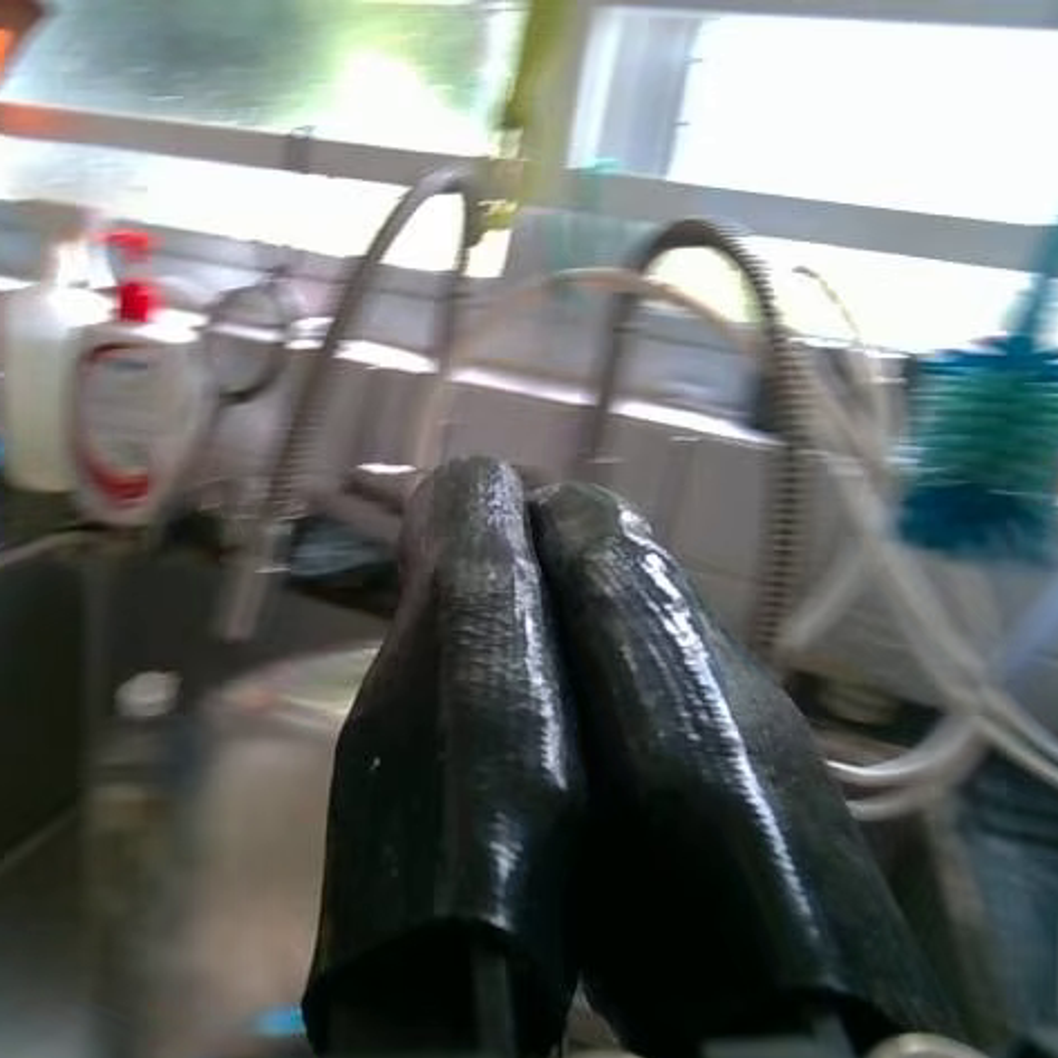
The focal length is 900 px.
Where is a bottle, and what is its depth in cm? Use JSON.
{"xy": [144, 401], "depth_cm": 57.0}
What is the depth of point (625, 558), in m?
0.072
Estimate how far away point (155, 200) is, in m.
0.712
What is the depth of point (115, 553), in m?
0.622
